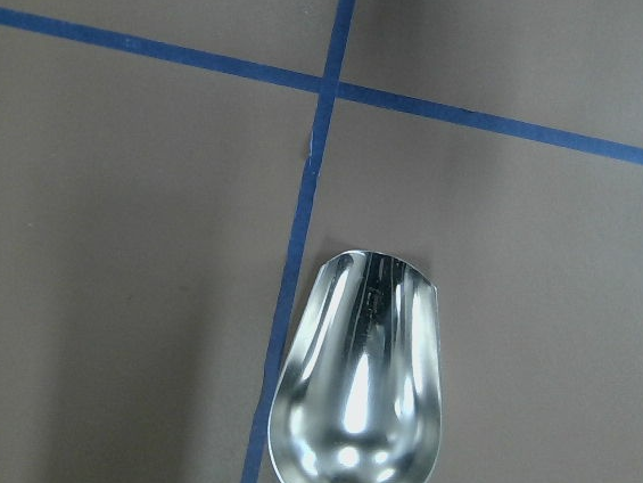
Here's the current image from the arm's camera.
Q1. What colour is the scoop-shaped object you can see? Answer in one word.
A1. Silver

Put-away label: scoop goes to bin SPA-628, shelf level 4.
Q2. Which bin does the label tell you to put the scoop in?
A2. Bin SPA-628

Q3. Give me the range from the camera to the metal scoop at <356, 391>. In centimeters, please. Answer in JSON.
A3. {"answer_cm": 31.9}

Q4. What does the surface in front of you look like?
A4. It is a flat, dull grey-brown surface marked with blue lines that cross.

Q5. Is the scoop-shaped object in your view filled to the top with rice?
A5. No, the scoop-shaped object is empty, with no rice in it.

